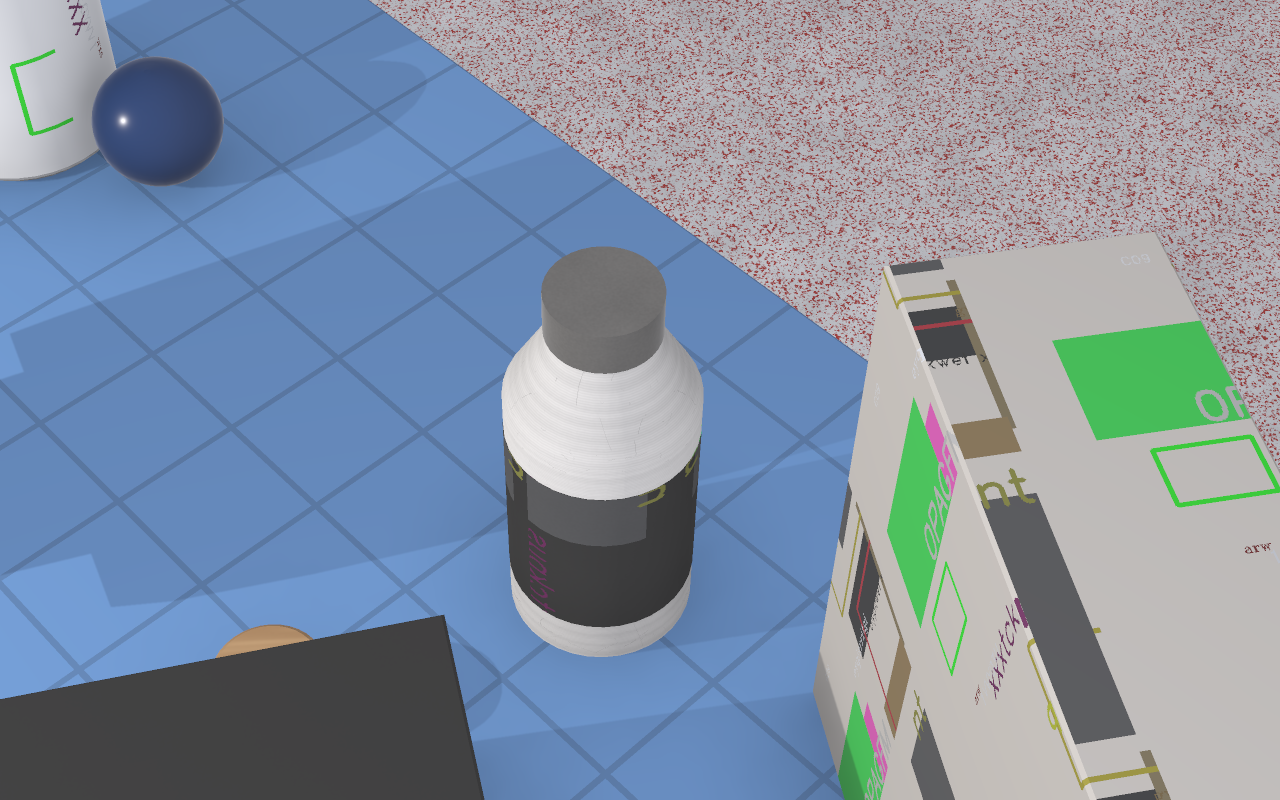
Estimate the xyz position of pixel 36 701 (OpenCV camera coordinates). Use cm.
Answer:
(-14.1, 7.1, 45.3)

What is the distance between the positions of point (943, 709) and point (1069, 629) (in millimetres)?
65

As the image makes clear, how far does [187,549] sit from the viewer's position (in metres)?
0.559

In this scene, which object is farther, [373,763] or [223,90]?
[223,90]

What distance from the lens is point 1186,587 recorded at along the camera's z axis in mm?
352

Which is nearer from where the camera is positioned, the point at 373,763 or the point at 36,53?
the point at 373,763

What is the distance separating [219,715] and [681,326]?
0.224 m

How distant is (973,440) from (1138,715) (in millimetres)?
65

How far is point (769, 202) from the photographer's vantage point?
1706 millimetres

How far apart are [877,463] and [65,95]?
336 mm

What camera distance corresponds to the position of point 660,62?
182.6 cm

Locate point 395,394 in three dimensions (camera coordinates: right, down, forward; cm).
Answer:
(-7.6, -0.2, 59.9)

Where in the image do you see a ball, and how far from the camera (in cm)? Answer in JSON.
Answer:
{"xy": [157, 121], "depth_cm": 62.5}

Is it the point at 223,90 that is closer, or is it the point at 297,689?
the point at 297,689

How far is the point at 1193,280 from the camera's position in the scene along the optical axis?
5.429 ft

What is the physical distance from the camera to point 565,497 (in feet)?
1.592

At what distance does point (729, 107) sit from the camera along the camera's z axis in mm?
1786

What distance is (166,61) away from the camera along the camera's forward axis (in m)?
0.636
